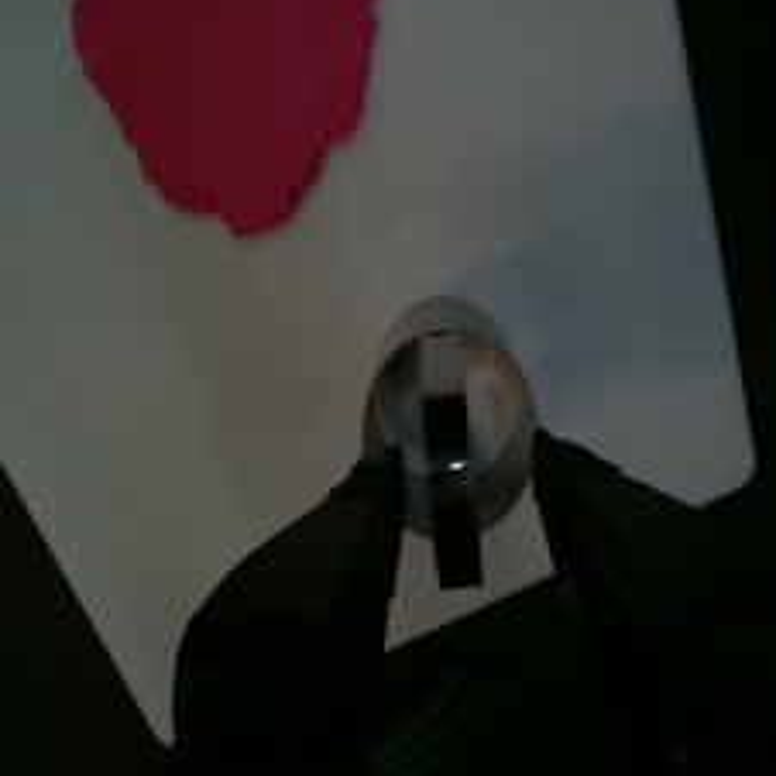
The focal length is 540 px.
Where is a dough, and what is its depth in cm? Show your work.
Location: (235, 90)
Endpoints: (104, 101), (362, 101)
Apparent span = 362 - 104 = 258 px
Physical span: about 8.3 cm
Depth = focal length * physical span / apparent span = 540 * 8.3 / 258 = 17.4 cm
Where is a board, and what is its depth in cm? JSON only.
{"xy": [520, 173], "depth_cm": 18.1}
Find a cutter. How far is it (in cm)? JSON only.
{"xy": [451, 406], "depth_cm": 13.7}
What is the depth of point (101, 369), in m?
0.194
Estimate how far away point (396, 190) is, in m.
0.181
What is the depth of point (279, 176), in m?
0.177
